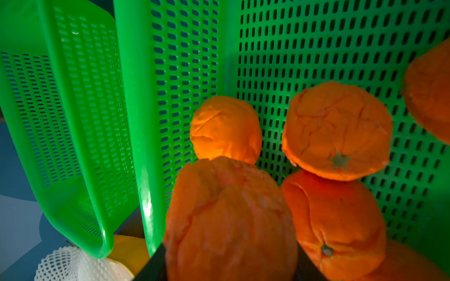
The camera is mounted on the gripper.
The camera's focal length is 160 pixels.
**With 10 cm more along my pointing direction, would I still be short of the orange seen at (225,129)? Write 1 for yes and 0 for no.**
0

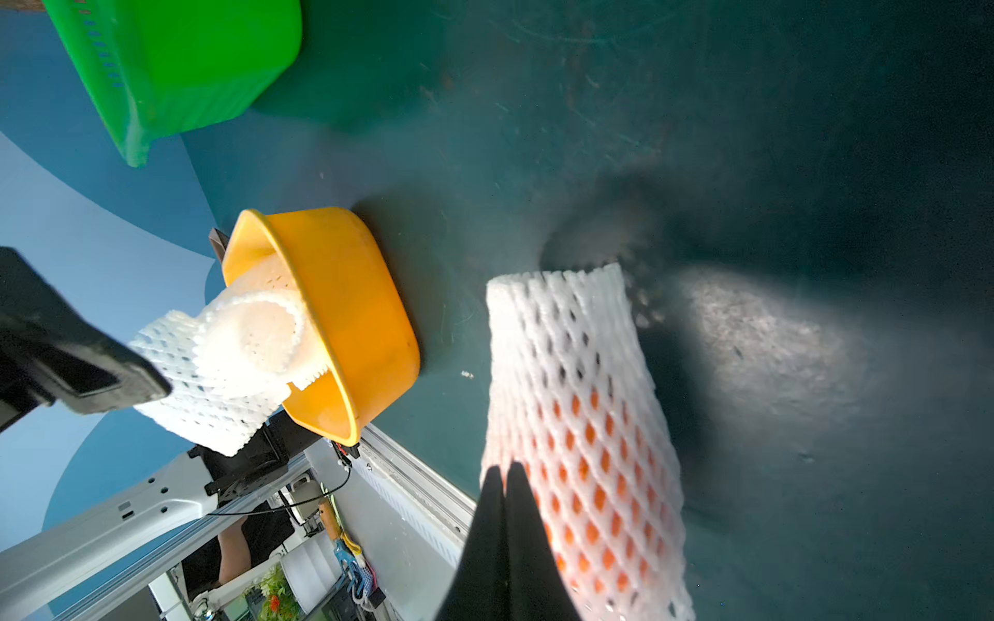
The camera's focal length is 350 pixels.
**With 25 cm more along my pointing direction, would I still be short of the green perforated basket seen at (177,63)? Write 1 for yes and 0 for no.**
0

